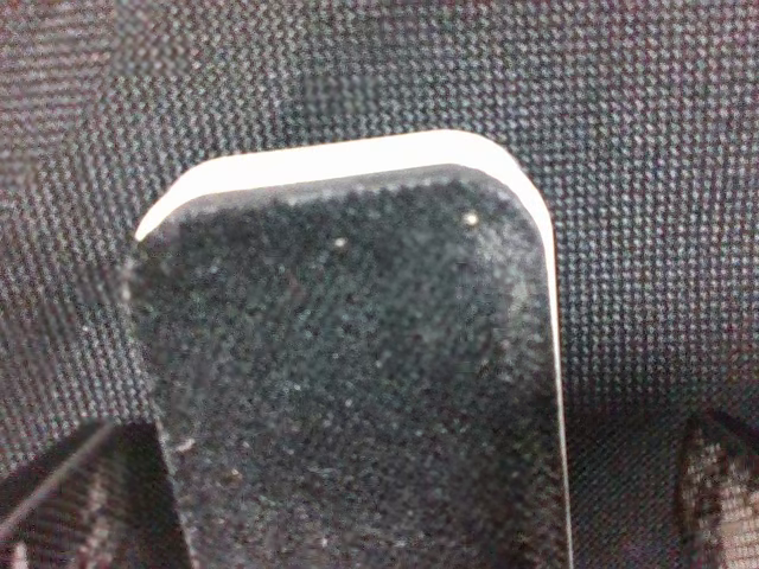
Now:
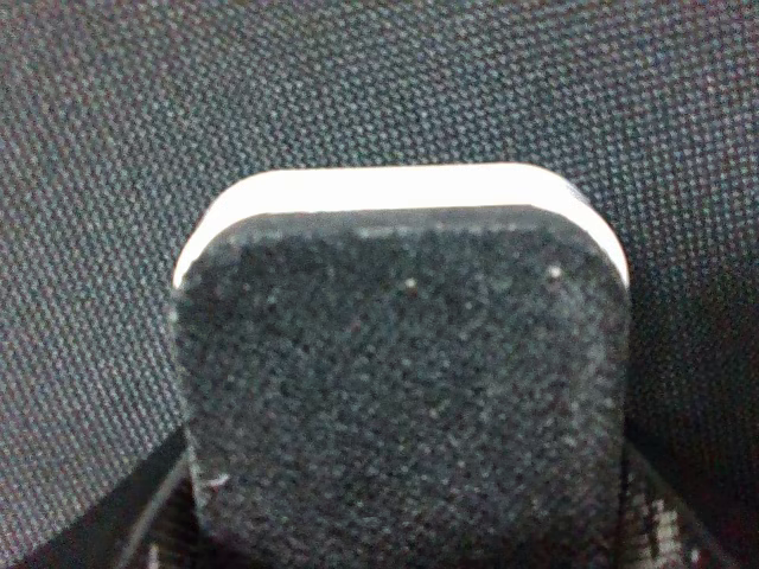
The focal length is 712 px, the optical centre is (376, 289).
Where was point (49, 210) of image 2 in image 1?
out of view
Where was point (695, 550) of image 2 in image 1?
on the gripper
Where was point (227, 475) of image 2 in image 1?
moved
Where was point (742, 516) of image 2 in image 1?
on the gripper
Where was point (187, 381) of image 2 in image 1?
moved
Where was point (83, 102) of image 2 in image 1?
out of view
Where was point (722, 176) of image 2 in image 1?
out of view
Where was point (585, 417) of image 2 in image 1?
moved
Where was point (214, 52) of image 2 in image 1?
out of view
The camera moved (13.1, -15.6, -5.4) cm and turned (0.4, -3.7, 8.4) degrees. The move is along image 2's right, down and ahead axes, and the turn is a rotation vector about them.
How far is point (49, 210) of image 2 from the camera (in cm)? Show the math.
In image 1: out of view, so can't triangulate
Depth by eye ≈ 12.5 cm
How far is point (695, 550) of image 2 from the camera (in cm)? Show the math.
In image 1: it moves with the camera, so can't triangulate
Depth by eye ≈ 8.5 cm
